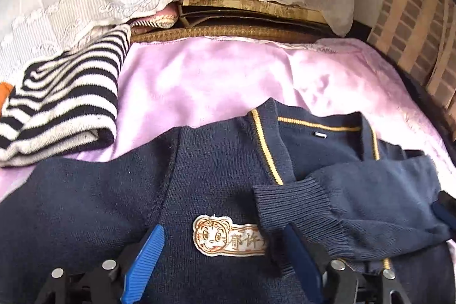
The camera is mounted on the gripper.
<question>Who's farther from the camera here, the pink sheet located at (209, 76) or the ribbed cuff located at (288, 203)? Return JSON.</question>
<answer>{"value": "pink sheet"}</answer>
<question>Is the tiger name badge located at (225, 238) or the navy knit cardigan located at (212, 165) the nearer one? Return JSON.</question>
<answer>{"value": "tiger name badge"}</answer>
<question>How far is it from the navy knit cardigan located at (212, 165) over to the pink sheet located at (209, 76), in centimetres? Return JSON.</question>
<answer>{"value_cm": 14.5}</answer>
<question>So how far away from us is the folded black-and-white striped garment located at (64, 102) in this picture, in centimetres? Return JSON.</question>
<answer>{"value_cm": 13.6}</answer>
